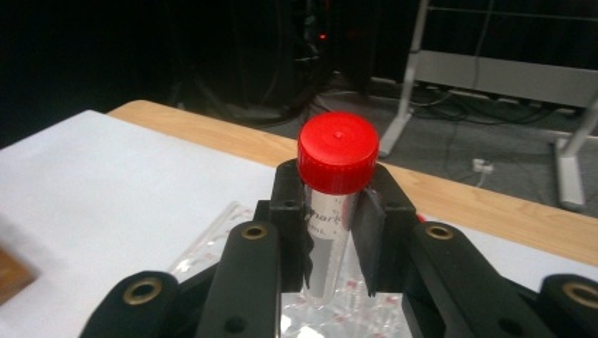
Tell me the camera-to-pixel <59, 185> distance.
0.39 meters
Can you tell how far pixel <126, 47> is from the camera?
1.28 meters
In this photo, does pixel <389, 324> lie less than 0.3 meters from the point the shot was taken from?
yes
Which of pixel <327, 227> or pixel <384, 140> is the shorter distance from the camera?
pixel <327, 227>
